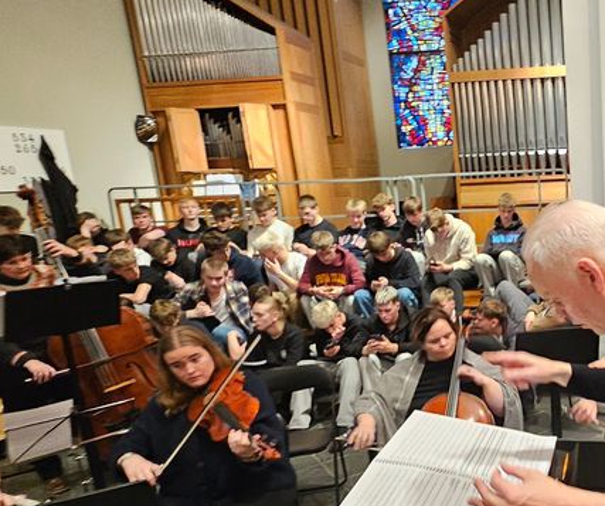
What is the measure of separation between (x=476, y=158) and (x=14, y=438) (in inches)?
273

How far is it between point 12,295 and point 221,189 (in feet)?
18.8

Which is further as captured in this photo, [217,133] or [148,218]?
[217,133]

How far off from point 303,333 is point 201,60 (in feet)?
18.5

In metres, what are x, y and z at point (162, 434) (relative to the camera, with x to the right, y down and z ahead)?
(-0.56, 0.72, 2.41)

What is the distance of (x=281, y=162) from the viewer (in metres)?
8.86

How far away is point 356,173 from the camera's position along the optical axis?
10.4 m

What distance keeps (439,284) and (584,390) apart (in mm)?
3767

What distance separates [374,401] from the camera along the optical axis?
2.68 meters

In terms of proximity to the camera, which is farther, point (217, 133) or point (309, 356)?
point (217, 133)

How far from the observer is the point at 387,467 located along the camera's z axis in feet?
4.26

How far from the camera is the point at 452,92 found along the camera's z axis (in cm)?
831

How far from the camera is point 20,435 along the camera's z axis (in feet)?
9.17

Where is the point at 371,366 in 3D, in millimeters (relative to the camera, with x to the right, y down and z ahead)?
(468, 766, 4075)

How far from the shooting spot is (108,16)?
8.26m

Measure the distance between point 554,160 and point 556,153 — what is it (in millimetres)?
90

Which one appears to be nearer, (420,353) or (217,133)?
(420,353)

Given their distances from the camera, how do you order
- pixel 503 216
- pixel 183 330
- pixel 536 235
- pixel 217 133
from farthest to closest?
pixel 217 133
pixel 503 216
pixel 183 330
pixel 536 235

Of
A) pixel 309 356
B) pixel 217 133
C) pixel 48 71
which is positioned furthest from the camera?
pixel 217 133

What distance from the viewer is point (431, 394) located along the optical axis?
114 inches

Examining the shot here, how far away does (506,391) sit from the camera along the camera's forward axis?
2679mm

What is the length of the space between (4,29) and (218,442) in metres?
5.83

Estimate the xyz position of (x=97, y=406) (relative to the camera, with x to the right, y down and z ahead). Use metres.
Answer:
(-1.17, 0.87, 3.47)
